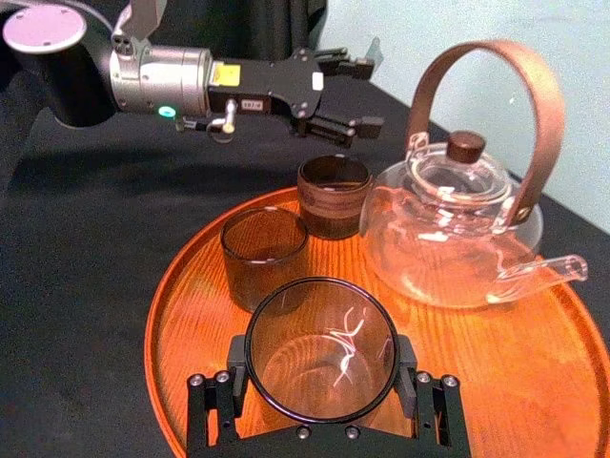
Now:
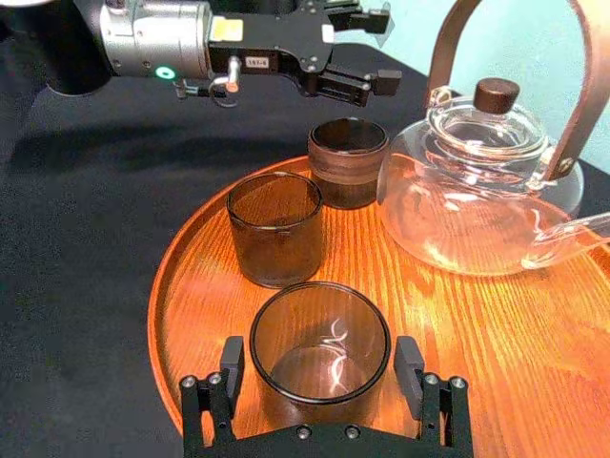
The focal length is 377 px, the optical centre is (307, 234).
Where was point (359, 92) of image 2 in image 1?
[345, 136]
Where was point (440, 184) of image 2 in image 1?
[416, 224]
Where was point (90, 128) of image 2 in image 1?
[88, 151]
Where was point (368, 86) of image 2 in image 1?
[353, 131]
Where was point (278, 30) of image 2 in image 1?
[273, 76]
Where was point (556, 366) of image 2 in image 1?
[514, 393]
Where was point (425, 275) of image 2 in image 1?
[401, 306]
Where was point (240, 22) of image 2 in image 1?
[238, 68]
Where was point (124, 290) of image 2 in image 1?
[121, 313]
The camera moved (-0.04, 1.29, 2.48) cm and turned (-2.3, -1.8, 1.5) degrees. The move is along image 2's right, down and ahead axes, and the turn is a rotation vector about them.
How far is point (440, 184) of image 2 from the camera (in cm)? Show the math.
In image 1: (416, 224)
Lens distortion: small
Without the rotation = (416, 224) rotated by (2.3, 1.8, -1.5) degrees = (429, 206)
Shift in y = 206 - 184 = 22 px
Pixels from centre = 206 - 234 = -28 px
Depth = (focal length * move down - pixels from centre * move ahead) / shift = (377 * 1.29 - (-28) * 2.48) / 22 = (486.33 - (-69.44)) / 22 = 555.77 / 22 = 25.3 cm
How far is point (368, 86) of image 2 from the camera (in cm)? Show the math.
In image 1: (353, 131)
Lens distortion: small
Without the rotation = (353, 131) rotated by (2.3, 1.8, -1.5) degrees = (363, 113)
Shift in y = 113 - 86 = 27 px
Pixels from centre = 113 - 234 = -121 px
Depth = (focal length * move down - pixels from centre * move ahead) / shift = (377 * 1.29 - (-121) * 2.48) / 27 = (486.33 - (-300.08)) / 27 = 786.41 / 27 = 29.1 cm
